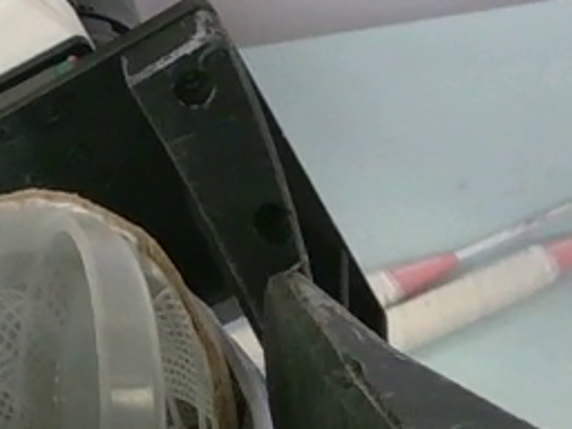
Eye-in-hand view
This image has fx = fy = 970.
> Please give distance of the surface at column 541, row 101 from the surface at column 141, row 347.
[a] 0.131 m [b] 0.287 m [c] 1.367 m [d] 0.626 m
[d] 0.626 m
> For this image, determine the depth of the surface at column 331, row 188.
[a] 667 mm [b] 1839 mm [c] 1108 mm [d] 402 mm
[a] 667 mm
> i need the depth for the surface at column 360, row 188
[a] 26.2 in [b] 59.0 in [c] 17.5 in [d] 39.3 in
[a] 26.2 in
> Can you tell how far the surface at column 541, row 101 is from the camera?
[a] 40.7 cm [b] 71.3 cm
[b] 71.3 cm
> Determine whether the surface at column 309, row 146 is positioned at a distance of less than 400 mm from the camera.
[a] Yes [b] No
[b] No
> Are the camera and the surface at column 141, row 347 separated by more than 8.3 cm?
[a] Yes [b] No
[a] Yes
